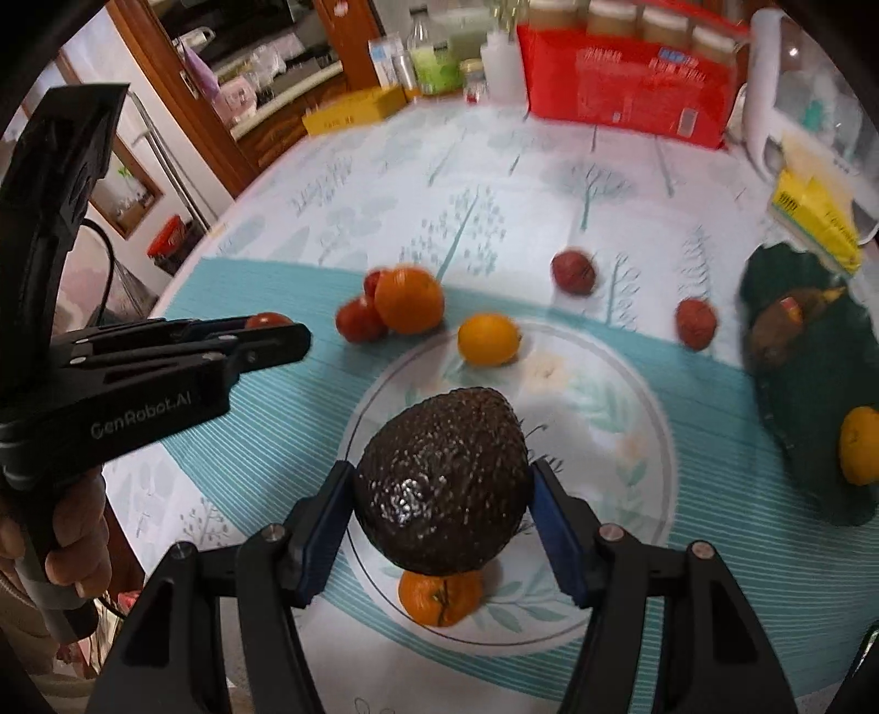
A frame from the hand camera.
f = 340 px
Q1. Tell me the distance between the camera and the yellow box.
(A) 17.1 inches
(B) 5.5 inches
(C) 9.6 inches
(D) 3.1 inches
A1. (A)

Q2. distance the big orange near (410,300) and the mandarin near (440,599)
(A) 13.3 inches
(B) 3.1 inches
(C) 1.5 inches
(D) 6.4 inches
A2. (D)

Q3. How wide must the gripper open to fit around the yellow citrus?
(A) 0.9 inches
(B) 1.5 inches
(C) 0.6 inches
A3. (B)

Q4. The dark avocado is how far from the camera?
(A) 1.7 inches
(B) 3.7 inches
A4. (B)

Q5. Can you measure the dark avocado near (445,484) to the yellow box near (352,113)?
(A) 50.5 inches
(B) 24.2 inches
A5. (B)

